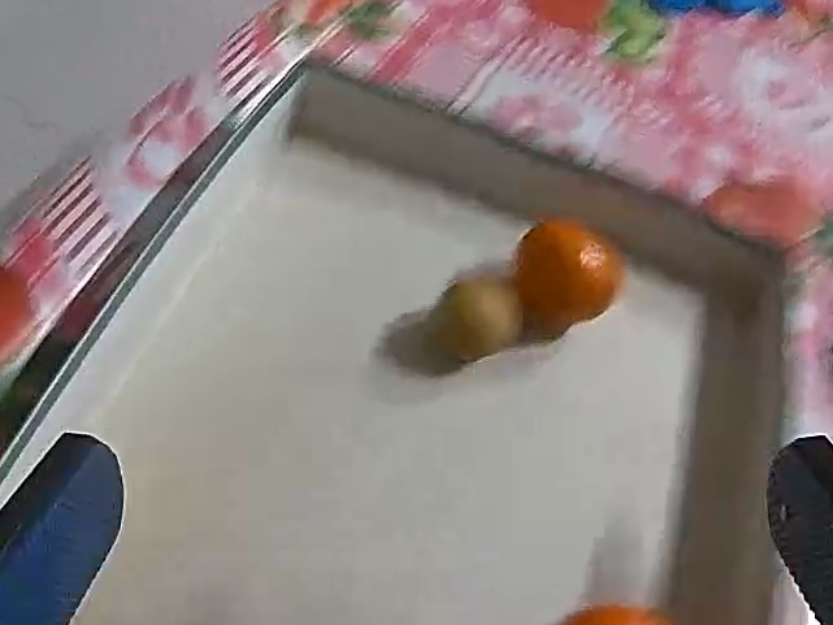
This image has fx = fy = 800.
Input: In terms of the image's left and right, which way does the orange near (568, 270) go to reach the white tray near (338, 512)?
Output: left
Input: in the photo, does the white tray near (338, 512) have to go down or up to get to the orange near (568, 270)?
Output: up
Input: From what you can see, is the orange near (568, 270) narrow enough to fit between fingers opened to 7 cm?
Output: yep
